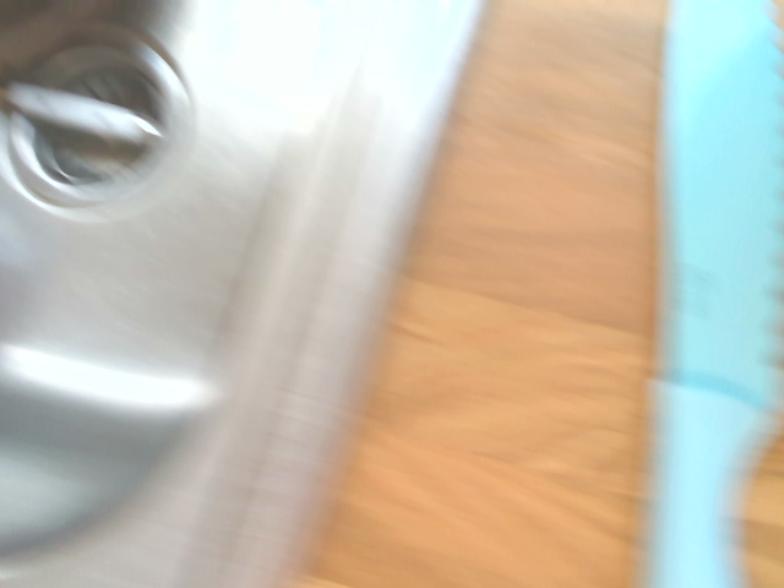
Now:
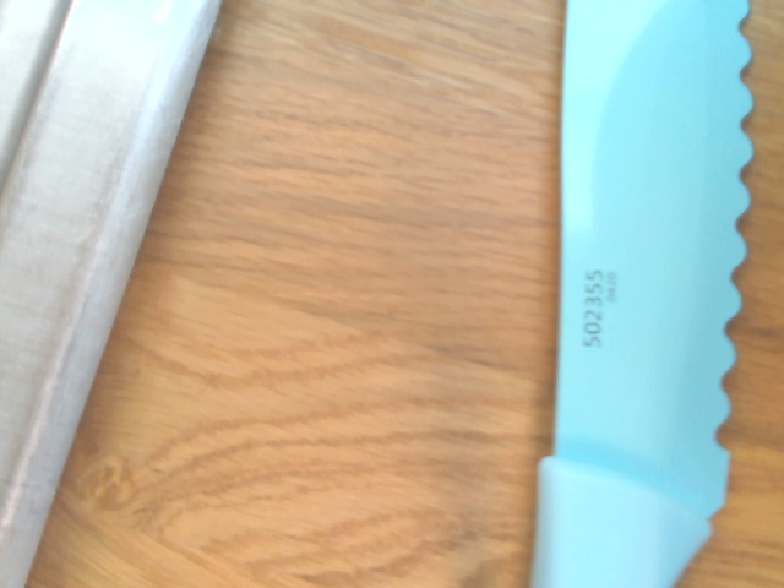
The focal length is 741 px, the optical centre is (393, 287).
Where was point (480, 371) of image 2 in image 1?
[599, 329]
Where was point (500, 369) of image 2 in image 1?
[611, 328]
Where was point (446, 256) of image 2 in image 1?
[577, 259]
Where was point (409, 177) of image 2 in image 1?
[554, 211]
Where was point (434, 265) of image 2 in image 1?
[569, 265]
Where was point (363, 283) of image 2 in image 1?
[526, 276]
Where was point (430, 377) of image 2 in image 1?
[568, 333]
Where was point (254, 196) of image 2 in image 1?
[459, 225]
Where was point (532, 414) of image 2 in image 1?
[631, 355]
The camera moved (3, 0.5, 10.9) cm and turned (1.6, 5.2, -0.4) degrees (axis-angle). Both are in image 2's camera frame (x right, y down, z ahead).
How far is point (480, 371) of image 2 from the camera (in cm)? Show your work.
In image 1: (599, 329)
Lens distortion: small
Without the rotation = (599, 329) rotated by (-1.6, -5.2, 0.4) degrees = (528, 350)
Shift in x = 528 - 480 = 48 px
Pixels from centre = 528 - 393 = 135 px
Depth = (focal length × move right - pixels from centre × move ahead) / shift = (741 × 3 - 135 × 10.9) / 48 = (2223 - 1471.5) / 48 = 751.5 / 48 = 15.7 cm
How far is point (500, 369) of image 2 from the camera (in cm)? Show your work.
In image 1: (611, 328)
Lens distortion: small
Without the rotation = (611, 328) rotated by (-1.6, -5.2, 0.4) degrees = (540, 349)
Shift in x = 540 - 500 = 40 px
Pixels from centre = 540 - 393 = 147 px
Depth = (focal length × move right - pixels from centre × move ahead) / shift = (741 × 3 - 147 × 10.9) / 40 = (2223 - 1602.3) / 40 = 620.7 / 40 = 15.5 cm
